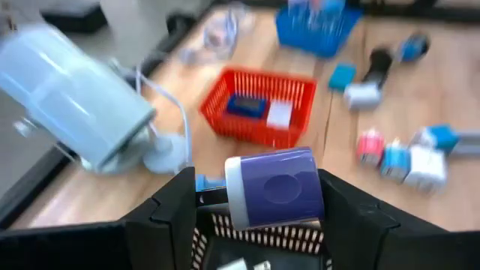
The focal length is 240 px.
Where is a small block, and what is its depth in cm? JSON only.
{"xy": [342, 77], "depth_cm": 43.4}
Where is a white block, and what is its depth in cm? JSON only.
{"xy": [425, 178], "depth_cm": 29.1}
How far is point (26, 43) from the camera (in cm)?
24.6
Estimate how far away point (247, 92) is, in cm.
41.8
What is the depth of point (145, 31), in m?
2.425
